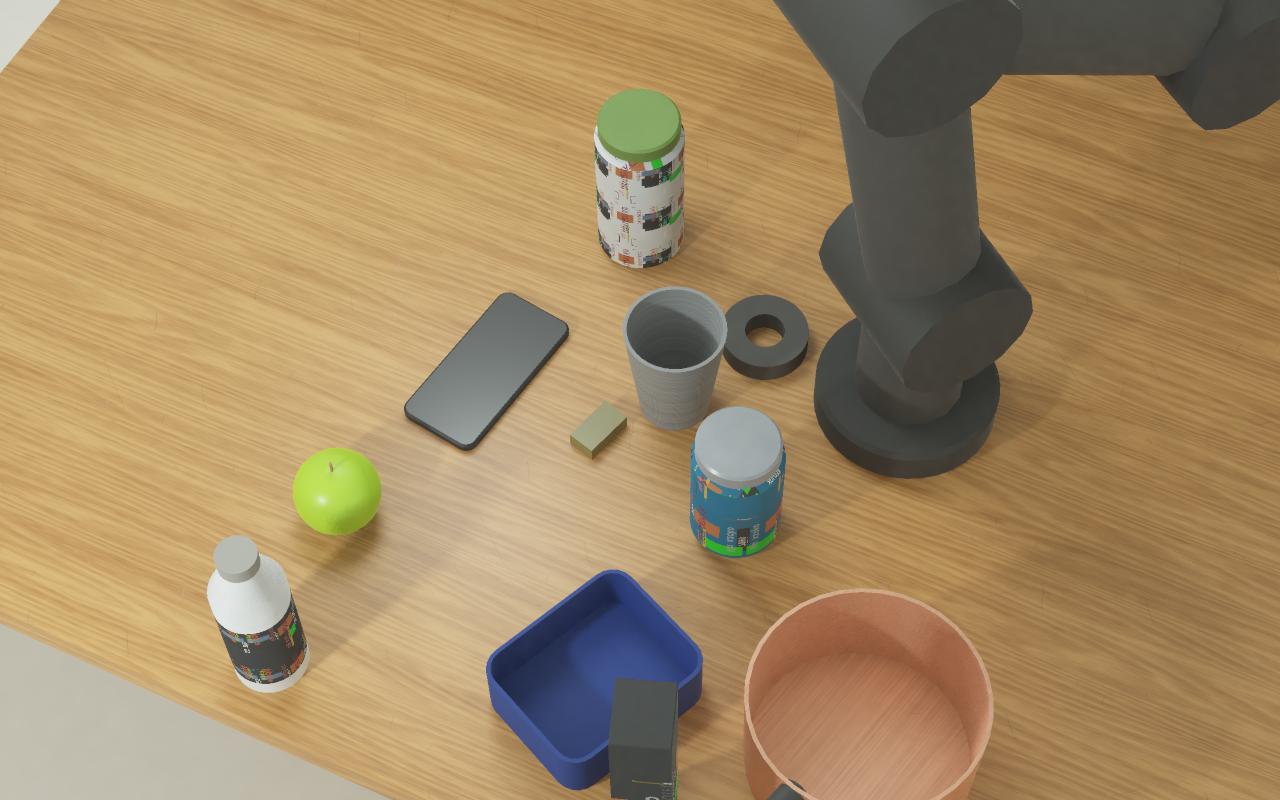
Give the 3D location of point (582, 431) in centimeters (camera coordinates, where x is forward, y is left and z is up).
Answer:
(168.0, 4.5, -2.5)

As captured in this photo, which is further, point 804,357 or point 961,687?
point 804,357

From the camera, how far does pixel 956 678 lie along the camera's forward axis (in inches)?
60.31

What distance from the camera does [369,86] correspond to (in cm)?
189.4

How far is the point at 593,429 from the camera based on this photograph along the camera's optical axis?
66.19 inches

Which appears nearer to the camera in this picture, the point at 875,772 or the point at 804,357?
the point at 875,772

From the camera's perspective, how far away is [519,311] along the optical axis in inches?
68.89

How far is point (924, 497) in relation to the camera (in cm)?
166.0

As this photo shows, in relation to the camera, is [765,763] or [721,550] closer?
[765,763]

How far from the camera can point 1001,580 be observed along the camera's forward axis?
63.79 inches

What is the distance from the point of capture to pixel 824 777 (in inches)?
60.28

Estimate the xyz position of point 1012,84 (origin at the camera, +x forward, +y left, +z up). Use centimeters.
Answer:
(188.7, -32.7, 27.7)

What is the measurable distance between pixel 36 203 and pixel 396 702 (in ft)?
1.881

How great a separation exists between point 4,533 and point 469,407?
0.370 metres

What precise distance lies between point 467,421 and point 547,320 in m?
0.114

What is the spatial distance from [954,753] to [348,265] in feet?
2.111

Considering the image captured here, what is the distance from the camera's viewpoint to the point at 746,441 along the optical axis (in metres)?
1.552

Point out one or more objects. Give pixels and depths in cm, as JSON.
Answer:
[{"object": "jar", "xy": [737, 482], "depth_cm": 153.8}]
